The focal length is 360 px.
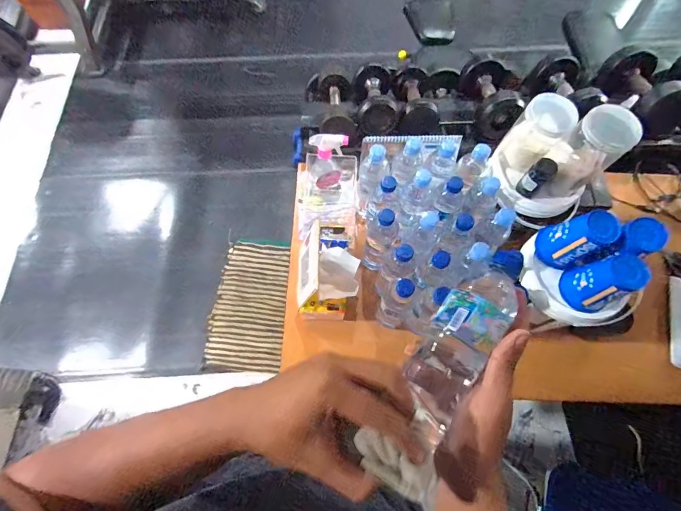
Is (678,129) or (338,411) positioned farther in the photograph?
(678,129)

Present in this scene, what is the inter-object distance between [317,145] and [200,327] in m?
1.203

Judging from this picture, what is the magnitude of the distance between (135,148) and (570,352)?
2.471 meters

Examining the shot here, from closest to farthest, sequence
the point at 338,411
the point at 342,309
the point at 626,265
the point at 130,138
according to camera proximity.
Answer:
the point at 338,411 < the point at 626,265 < the point at 342,309 < the point at 130,138

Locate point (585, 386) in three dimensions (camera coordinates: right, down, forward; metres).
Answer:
(0.634, 0.338, 0.920)

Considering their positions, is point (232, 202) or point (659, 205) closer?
point (659, 205)

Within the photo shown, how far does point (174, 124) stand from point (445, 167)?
216.3 centimetres

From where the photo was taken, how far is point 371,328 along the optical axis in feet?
2.651

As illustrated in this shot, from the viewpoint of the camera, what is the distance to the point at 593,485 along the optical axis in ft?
3.378

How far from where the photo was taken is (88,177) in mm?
2133

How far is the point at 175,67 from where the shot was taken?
94.81 inches

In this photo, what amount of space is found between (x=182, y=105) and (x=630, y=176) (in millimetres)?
2471

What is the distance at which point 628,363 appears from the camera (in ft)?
2.874

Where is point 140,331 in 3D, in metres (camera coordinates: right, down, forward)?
(-0.968, 0.369, 1.720)

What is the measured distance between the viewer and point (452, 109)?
3.683ft

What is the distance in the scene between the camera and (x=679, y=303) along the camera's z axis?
883 mm

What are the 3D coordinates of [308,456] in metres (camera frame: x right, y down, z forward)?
(-0.023, 0.144, 0.255)

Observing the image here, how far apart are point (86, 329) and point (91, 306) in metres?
0.120

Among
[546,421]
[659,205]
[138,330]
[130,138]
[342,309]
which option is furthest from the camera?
[130,138]

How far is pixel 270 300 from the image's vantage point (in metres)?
1.722

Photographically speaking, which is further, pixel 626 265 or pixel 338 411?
pixel 626 265

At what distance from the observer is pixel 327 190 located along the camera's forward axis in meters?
0.979

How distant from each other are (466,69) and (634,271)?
0.775m
